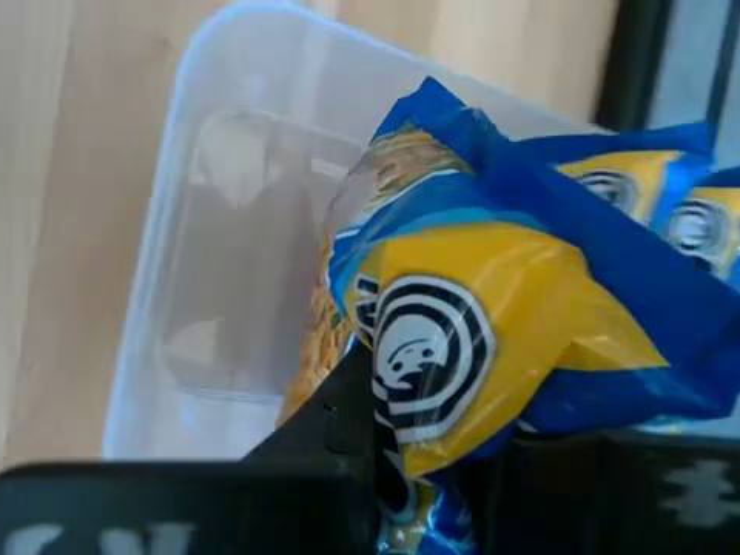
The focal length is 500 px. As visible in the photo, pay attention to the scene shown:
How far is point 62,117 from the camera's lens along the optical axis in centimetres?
17.0

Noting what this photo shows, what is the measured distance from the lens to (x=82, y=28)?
16.9 centimetres

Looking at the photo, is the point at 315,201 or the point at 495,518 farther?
the point at 315,201

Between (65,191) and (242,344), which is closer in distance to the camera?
(65,191)

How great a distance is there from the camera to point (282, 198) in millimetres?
204

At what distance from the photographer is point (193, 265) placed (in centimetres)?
19.2

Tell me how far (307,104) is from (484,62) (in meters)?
0.090

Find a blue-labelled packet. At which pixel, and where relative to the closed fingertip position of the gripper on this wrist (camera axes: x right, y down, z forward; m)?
(535, 333), offset (0.016, -0.011, -0.043)

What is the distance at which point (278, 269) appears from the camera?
0.206m

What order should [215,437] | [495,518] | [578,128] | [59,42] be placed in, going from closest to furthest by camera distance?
[495,518], [59,42], [215,437], [578,128]

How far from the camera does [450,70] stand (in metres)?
0.229

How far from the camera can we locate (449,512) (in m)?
0.075

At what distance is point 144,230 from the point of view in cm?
18.4

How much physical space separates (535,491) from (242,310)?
0.539 feet

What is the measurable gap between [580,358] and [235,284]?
15.6 centimetres

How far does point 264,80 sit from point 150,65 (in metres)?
0.042

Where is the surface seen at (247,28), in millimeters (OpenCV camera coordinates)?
(-48, -97, 192)

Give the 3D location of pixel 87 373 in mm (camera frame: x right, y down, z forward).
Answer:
(-105, 36, 180)
